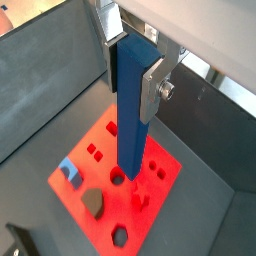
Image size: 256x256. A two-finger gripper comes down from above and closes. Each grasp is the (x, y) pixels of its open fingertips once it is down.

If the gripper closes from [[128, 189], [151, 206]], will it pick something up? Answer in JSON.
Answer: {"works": true}

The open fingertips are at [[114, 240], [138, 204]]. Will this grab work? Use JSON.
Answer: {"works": false, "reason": "finger_hits_object"}

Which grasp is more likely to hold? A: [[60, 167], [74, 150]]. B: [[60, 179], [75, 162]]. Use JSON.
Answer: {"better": "B", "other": "slips"}

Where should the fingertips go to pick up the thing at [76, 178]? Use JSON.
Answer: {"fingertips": [[66, 183], [79, 166]]}

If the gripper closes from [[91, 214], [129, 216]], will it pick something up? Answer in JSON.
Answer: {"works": false, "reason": "finger_hits_object"}

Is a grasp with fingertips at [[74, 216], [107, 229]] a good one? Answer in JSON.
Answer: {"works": false, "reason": "slips"}

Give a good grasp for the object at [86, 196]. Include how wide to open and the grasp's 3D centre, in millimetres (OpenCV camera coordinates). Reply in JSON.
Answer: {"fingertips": [[82, 215], [107, 192]], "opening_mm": 61, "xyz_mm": [-63, 119, 325]}

